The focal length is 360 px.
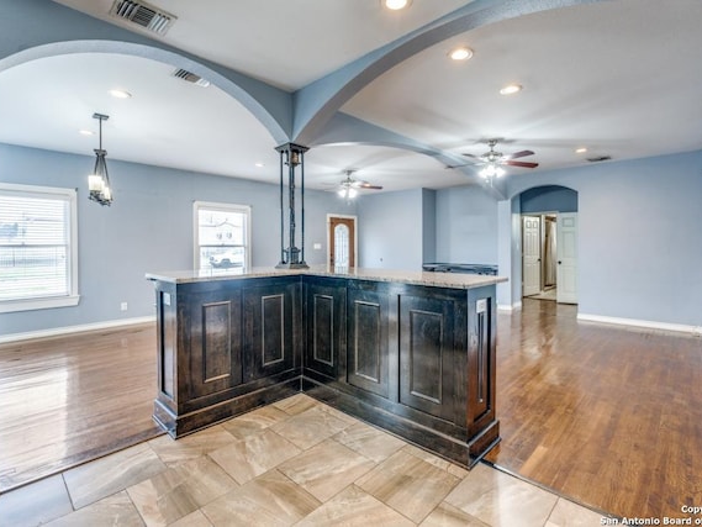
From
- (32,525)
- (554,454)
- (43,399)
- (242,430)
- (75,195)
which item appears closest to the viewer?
(32,525)

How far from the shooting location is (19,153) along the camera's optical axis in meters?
5.11

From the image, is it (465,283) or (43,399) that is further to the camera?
(43,399)

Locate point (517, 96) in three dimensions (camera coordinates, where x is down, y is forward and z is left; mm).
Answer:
(-1585, 3394, -1590)

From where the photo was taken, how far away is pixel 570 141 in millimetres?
4722

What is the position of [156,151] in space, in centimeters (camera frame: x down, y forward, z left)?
(-163, 538, 282)

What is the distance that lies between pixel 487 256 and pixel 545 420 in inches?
221

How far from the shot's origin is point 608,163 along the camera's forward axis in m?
5.86

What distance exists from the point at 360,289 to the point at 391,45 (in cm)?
173

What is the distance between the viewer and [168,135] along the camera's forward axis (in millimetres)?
4623

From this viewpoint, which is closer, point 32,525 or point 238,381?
point 32,525

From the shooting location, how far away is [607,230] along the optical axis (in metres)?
5.92

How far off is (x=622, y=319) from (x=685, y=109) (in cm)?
350

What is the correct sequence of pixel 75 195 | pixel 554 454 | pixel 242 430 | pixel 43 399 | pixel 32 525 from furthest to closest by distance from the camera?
pixel 75 195 → pixel 43 399 → pixel 242 430 → pixel 554 454 → pixel 32 525

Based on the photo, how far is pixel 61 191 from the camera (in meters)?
5.42

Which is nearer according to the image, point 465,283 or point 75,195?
point 465,283

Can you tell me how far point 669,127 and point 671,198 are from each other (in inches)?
67.3

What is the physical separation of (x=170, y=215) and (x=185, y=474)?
5.30 meters

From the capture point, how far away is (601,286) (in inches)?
236

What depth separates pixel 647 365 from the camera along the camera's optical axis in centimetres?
380

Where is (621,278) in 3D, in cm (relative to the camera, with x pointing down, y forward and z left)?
(24, 581, -446)

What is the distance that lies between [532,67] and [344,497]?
3.28 meters

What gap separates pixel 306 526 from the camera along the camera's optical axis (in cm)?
170
